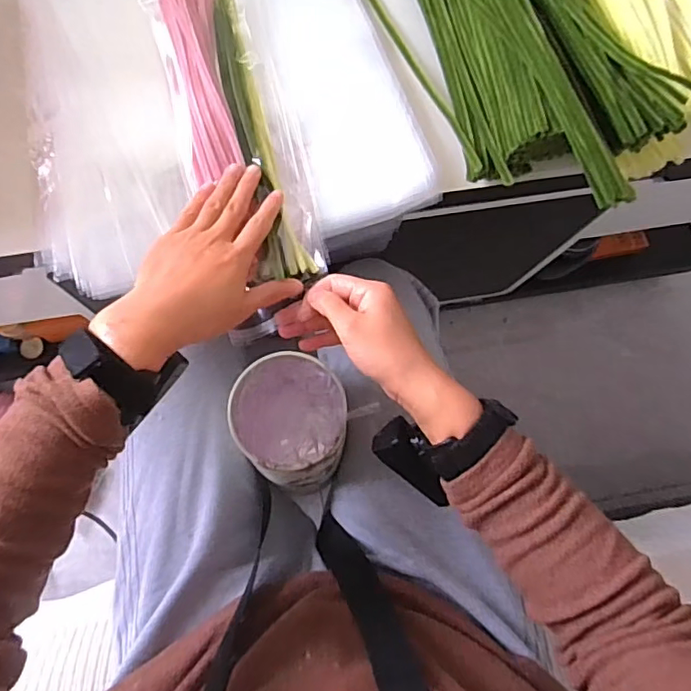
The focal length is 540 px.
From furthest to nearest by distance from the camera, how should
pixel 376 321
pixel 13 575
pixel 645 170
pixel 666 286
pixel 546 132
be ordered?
1. pixel 666 286
2. pixel 645 170
3. pixel 546 132
4. pixel 376 321
5. pixel 13 575

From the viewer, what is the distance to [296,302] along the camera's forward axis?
1.407ft

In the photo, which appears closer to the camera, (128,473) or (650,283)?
(128,473)

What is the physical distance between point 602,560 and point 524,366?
0.703 metres

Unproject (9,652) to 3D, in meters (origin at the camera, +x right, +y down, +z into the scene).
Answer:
(-0.181, 0.162, 0.298)

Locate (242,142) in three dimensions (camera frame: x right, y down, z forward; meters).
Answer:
(-0.087, -0.173, 0.433)

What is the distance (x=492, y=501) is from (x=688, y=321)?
0.922 meters

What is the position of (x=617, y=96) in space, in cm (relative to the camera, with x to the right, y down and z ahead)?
(21.1, -19.6, 41.8)

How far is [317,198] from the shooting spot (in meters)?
0.447

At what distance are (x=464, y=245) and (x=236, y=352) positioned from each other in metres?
0.527

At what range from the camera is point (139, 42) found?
0.456 metres

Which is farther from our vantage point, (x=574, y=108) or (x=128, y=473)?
(x=128, y=473)

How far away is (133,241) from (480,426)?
0.990ft

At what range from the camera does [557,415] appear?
104.6 centimetres

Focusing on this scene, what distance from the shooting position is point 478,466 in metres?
0.381

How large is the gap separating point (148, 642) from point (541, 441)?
0.773m

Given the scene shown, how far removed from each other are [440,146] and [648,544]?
1.698 ft

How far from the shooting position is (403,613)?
44.6cm

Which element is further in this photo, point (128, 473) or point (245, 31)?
point (128, 473)

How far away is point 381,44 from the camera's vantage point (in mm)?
486

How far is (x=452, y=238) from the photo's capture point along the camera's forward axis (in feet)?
3.027

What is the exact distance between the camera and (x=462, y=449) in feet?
1.282

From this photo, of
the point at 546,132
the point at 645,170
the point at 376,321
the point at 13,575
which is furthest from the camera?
the point at 645,170
